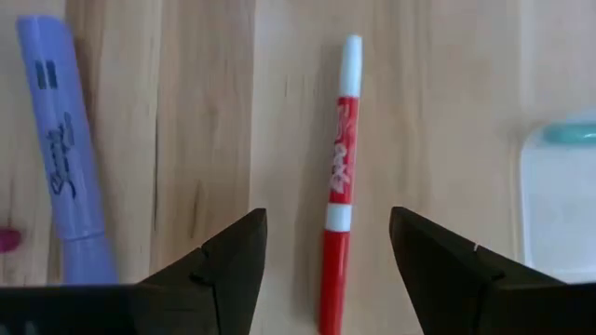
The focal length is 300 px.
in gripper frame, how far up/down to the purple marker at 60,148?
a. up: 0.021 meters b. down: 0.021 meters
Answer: a.
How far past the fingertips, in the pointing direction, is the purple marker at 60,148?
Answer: 0.020 meters
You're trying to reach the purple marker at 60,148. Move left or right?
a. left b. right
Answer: a.
